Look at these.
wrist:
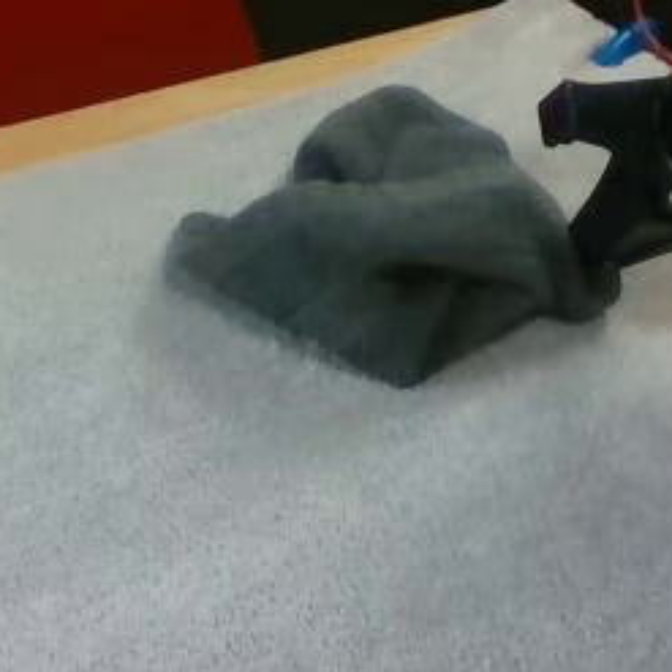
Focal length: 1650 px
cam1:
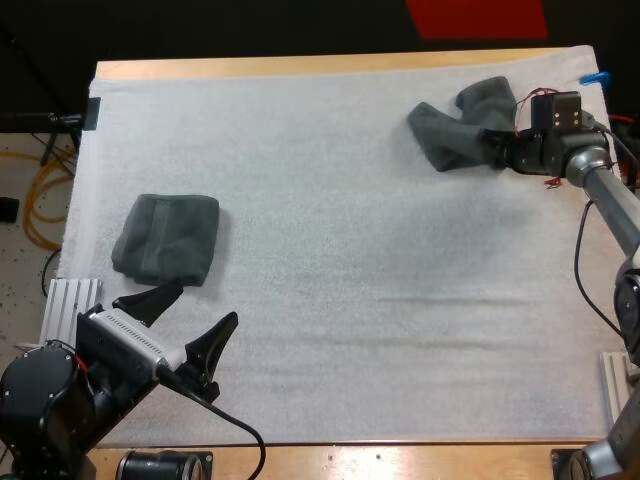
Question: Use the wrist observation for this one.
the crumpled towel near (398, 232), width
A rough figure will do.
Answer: 12 cm wide.

